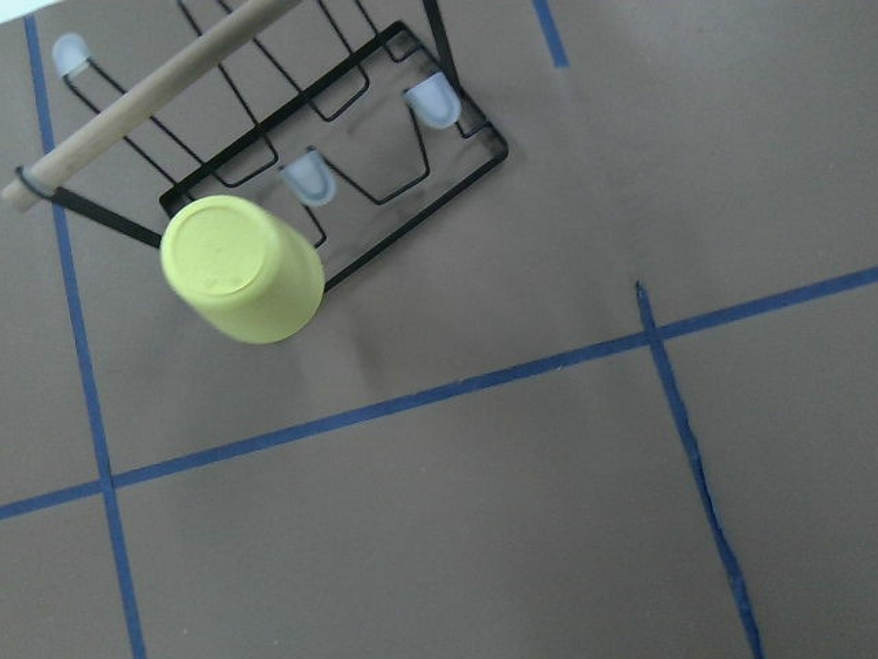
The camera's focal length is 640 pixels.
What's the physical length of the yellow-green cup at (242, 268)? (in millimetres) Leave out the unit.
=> 94
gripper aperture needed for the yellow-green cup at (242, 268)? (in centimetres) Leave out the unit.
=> 6.0
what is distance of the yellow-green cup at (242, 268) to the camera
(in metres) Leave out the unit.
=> 0.301
